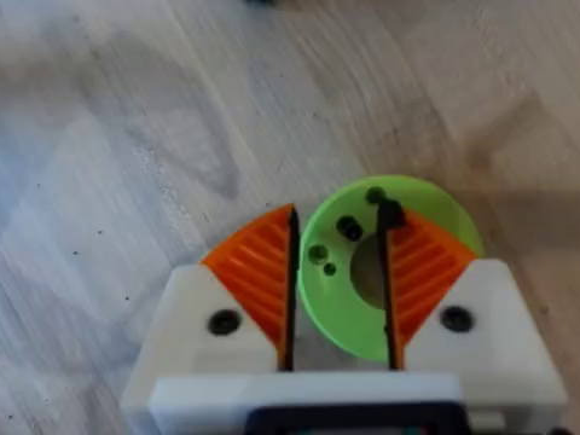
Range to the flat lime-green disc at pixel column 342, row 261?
About 8.5 in.

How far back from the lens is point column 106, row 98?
About 9.9 in.

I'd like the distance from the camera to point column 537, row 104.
About 8.7 in.

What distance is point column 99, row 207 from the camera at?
About 9.8 in.

